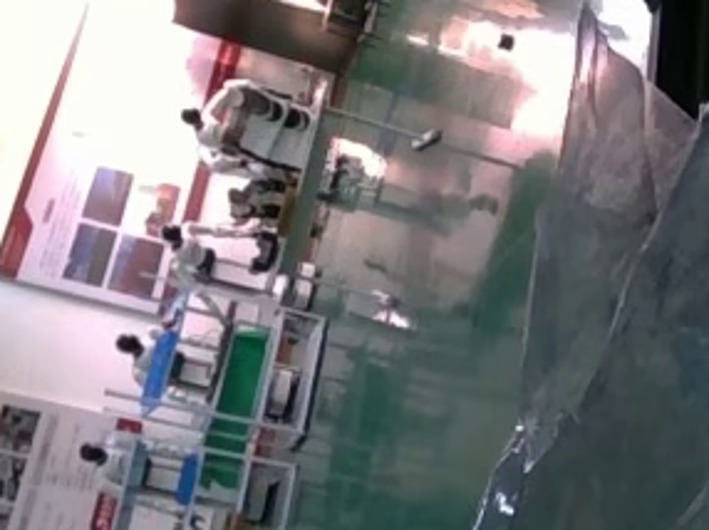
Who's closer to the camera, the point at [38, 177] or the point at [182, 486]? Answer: point at [182, 486]
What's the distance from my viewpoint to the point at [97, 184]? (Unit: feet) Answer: 24.9
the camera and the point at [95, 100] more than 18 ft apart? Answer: yes
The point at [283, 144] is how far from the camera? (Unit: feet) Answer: 15.1
